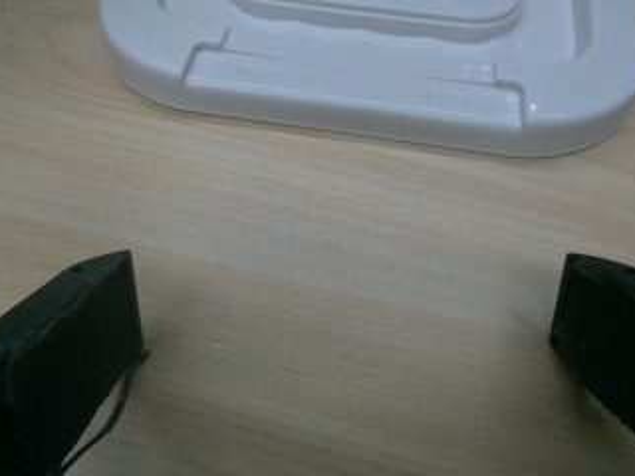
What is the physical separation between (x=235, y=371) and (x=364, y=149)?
0.228ft

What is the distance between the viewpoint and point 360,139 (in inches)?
4.92

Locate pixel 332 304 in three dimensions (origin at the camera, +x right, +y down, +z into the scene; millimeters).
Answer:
(3, 16, 102)

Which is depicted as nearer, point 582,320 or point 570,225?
point 582,320

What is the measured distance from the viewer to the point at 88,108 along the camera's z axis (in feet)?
0.421

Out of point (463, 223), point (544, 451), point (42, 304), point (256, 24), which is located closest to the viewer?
point (42, 304)

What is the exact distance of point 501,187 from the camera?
11.8cm

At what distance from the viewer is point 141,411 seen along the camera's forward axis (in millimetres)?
89

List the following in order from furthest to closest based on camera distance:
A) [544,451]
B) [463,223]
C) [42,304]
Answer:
[463,223] → [544,451] → [42,304]

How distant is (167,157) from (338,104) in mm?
50

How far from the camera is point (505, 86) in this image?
0.396 feet

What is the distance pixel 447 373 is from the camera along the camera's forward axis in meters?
0.095

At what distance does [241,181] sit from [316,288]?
3.7 cm

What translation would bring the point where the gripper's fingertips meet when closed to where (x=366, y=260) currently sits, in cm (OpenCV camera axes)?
(0.6, -0.3, -0.5)

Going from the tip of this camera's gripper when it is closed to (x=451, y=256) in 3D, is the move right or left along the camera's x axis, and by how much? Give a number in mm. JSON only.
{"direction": "right", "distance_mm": 27}

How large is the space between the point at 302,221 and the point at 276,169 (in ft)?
0.059

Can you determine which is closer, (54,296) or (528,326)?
(54,296)

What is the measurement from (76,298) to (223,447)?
0.044m

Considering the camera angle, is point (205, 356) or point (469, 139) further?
point (469, 139)

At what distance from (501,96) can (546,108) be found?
0.039 ft

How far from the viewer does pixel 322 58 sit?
132mm

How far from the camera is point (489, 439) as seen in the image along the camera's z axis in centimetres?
8.9

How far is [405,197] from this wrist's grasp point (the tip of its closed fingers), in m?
0.026

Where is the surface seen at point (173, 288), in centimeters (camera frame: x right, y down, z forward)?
(-3.5, 1.2, 10.2)

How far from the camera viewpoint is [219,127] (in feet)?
0.412

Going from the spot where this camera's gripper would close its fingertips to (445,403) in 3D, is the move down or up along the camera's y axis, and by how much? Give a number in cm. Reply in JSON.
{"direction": "down", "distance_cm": 2.7}

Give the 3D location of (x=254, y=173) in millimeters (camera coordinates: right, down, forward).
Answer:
(-17, -18, 118)
